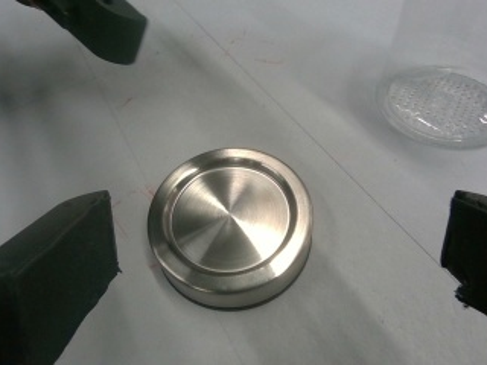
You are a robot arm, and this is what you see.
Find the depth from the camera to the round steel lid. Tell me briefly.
14.1 centimetres or so.
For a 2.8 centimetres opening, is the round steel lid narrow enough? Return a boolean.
False
